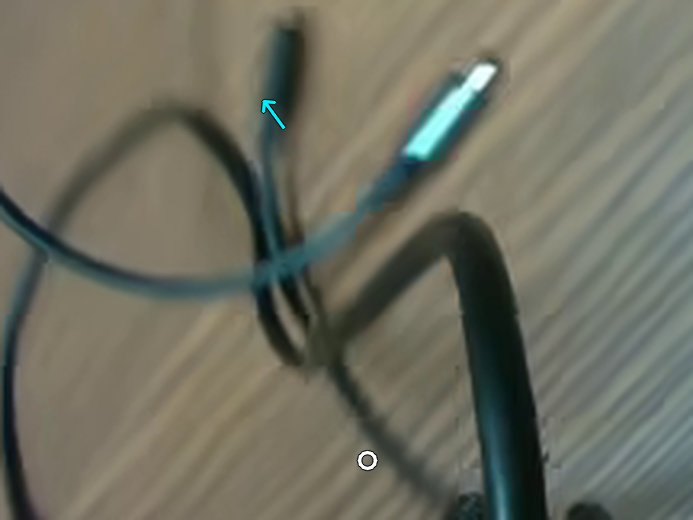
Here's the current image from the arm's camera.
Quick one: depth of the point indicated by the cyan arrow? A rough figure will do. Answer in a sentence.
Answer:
Measured from the camera, the point indicated by the cyan arrow is 303mm away.
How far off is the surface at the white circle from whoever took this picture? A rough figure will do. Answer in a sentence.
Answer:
From the viewpoint of this photo, the surface at the white circle is 255mm away.
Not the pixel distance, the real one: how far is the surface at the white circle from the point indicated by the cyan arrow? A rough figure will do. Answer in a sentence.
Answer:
The real-world distance between the surface at the white circle and the point indicated by the cyan arrow is approximately 108mm.
